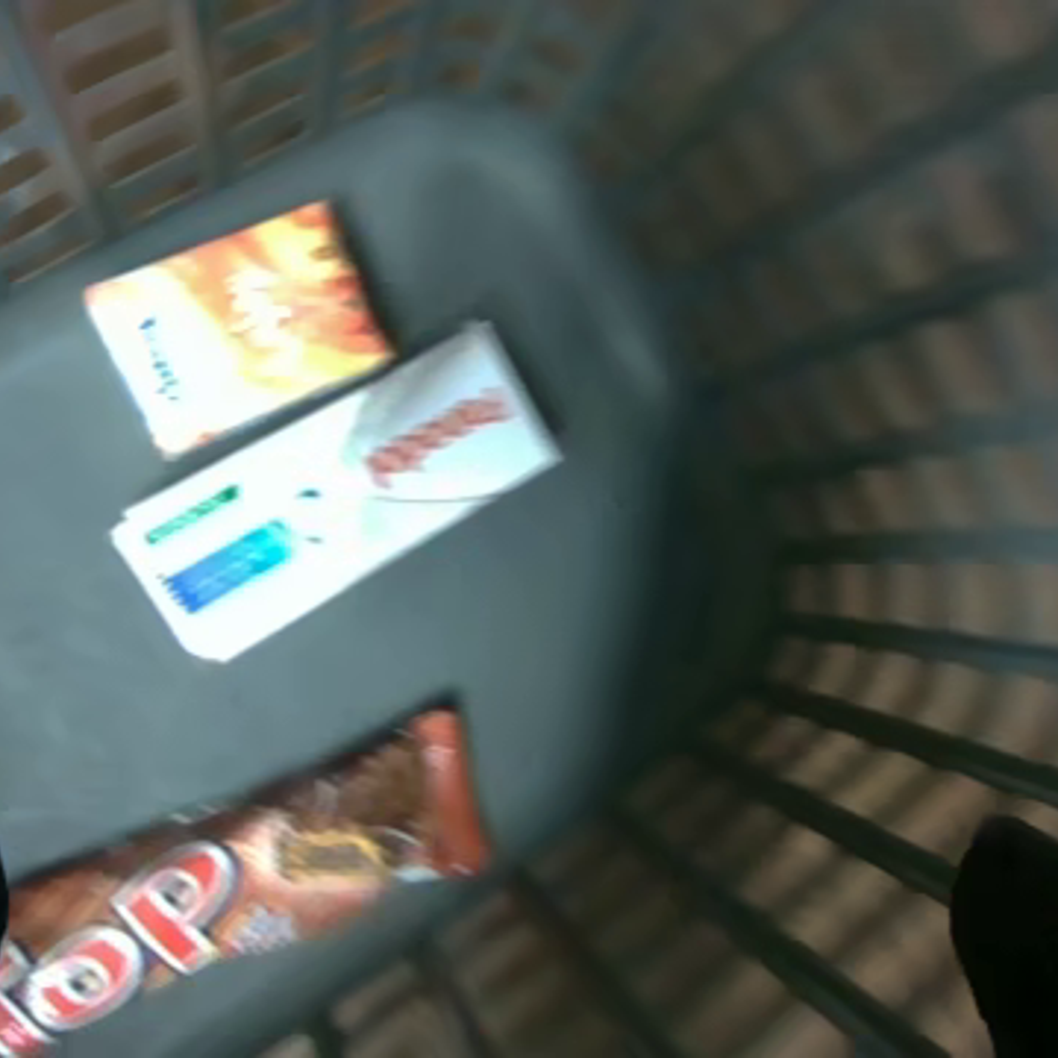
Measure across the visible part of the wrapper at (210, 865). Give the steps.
Actual span ≈ 4.3 cm
Opposite edges: (191, 818), (247, 953)
Apparent span = √((247 - 191)² + (953 - 818)²) = 146 px
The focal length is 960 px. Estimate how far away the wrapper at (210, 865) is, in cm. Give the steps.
Distance = focal length · actual span / apparent span = 960 · 4.3 / 146 = 28.3 cm
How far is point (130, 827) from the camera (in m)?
0.288
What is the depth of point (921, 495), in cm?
26.1
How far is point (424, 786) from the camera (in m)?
0.299
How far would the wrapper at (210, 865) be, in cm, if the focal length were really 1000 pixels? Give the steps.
Distance = focal length · actual span / apparent span = 1000 · 4.3 / 146 = 29.5 cm
